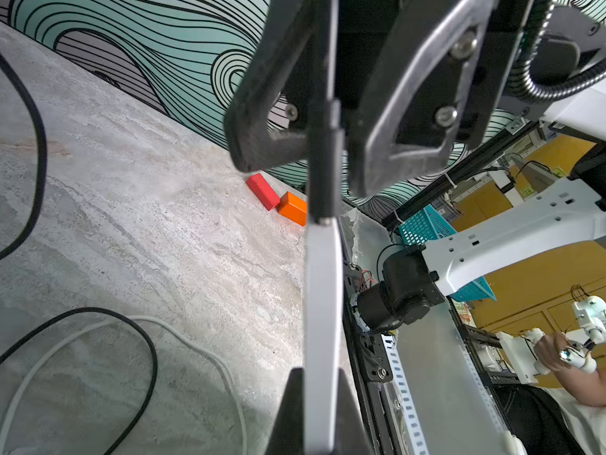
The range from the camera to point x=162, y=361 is 24.1 centimetres.
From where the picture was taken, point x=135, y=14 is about 37.6 centimetres away.
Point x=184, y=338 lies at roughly 25.7 centimetres from the camera.
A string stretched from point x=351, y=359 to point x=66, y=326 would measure 33.7 centimetres.
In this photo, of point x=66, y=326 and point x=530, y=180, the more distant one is point x=530, y=180.
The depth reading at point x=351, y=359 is 40.1 centimetres.
